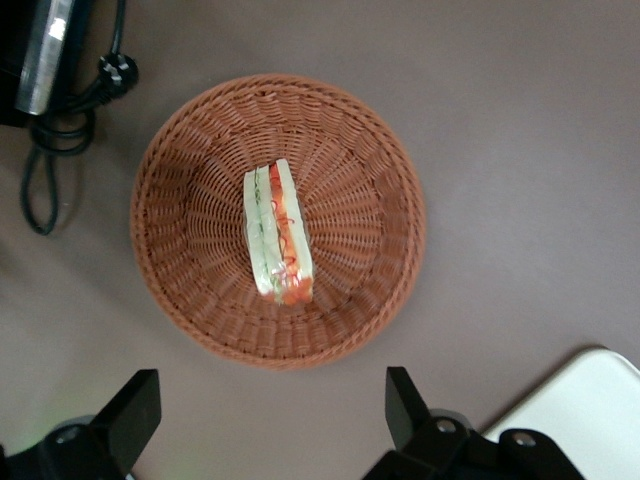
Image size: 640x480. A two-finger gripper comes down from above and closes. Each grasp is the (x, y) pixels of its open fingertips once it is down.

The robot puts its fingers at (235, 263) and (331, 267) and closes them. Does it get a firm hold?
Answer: Yes

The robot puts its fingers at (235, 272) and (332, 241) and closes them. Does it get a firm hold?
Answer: Yes

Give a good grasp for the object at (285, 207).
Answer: [[237, 274], [331, 235]]

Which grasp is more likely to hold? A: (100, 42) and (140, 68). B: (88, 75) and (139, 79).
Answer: B

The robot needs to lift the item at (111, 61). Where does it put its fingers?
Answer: [[92, 69], [135, 73]]

